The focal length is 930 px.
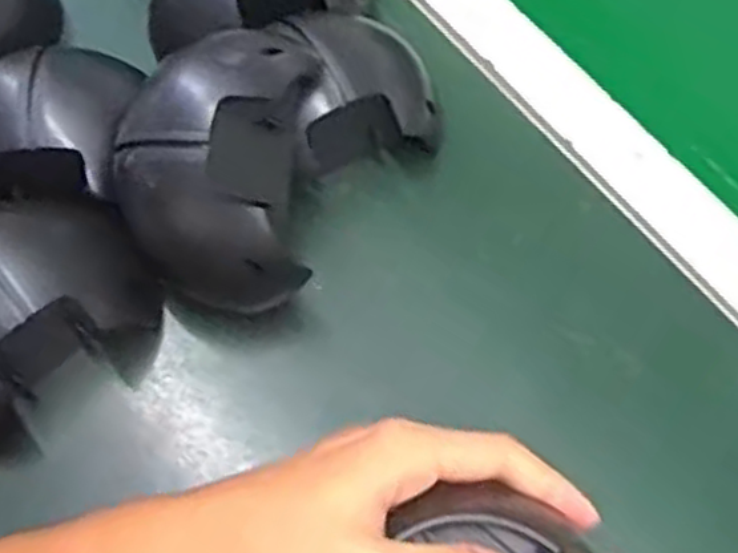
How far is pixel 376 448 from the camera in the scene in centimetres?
34.3

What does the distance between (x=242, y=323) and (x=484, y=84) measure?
0.195 meters

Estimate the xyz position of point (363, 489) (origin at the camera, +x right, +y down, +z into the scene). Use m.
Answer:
(-0.002, 0.075, 0.332)

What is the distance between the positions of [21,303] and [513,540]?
229 mm

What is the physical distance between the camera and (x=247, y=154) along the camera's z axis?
0.414 m

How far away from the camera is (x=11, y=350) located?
40.3 cm

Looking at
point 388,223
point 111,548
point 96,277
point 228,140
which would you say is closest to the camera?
point 111,548

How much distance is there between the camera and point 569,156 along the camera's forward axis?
51.3cm

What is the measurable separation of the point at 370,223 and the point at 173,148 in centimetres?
13.2

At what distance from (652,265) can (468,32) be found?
0.568 ft

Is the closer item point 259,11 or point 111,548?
point 111,548

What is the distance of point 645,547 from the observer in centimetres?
45.5

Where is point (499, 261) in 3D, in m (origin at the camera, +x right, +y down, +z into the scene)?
(0.068, -0.008, 0.492)

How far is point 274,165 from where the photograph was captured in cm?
43.3

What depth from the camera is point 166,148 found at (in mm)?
395

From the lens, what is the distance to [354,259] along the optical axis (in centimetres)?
48.5

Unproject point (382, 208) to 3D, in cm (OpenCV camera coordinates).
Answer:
(0.7, -3.7, 49.5)

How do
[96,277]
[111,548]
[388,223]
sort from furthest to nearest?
[388,223]
[96,277]
[111,548]

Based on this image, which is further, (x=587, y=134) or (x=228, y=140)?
(x=587, y=134)

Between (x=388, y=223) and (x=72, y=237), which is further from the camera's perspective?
(x=388, y=223)

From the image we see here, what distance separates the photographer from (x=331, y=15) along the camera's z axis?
19.56 inches

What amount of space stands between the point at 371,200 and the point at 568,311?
117 millimetres

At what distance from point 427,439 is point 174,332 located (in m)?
0.164
